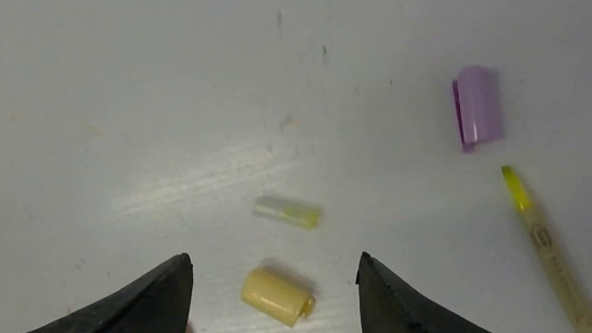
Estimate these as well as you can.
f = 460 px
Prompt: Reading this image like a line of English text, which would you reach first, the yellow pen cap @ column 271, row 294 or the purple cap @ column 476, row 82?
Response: the yellow pen cap

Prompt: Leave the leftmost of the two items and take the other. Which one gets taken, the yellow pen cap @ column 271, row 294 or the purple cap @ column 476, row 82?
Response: the purple cap

